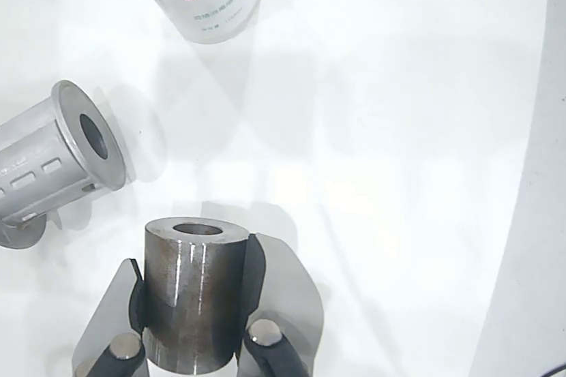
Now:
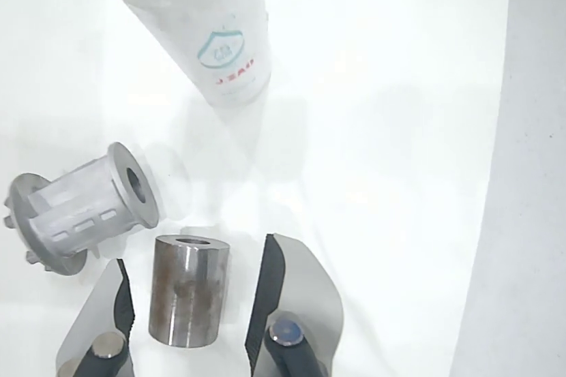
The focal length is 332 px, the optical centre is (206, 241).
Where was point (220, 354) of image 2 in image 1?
hidden
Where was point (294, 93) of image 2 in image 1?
[293, 23]
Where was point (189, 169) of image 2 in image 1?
[166, 125]
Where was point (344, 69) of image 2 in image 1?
out of view
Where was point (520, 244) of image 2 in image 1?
[528, 215]
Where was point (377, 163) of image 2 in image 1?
[398, 110]
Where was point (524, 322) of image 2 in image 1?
[529, 295]
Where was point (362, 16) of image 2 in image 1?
out of view
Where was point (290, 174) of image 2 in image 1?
[289, 127]
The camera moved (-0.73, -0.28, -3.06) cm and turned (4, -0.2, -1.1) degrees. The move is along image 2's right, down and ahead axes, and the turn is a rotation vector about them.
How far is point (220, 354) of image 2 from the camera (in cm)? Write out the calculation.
In image 1: hidden, so can't triangulate
Estimated depth ≈ 20.0 cm
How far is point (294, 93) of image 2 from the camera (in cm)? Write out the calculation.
In image 1: (293, 23)
Lens distortion: too large to triangulate
Estimated depth ≈ 16.5 cm
